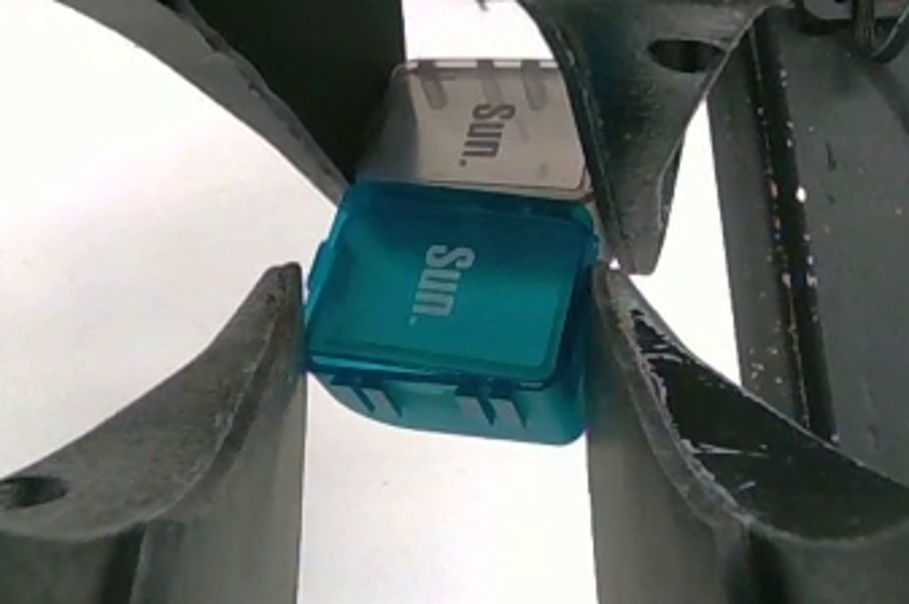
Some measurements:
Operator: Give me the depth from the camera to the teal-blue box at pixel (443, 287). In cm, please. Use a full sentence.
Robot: The camera sees the teal-blue box at pixel (443, 287) at a depth of 14.8 cm.
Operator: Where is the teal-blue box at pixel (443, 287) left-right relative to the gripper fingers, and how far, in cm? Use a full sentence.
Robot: Relative to the jaws, the side-to-side position of the teal-blue box at pixel (443, 287) is 0.2 cm left.
